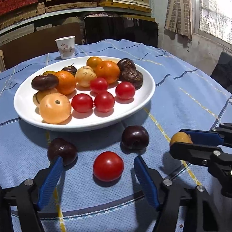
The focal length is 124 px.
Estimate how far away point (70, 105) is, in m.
0.162
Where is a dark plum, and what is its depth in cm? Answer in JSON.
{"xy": [62, 151], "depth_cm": 12.5}
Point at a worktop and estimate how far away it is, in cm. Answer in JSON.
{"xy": [191, 98], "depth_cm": 21.6}
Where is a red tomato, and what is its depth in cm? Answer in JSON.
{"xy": [108, 166], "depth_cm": 11.0}
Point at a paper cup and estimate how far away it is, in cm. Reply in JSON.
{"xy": [65, 47], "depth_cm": 36.8}
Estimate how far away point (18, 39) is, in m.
0.790
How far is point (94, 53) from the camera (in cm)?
43.5
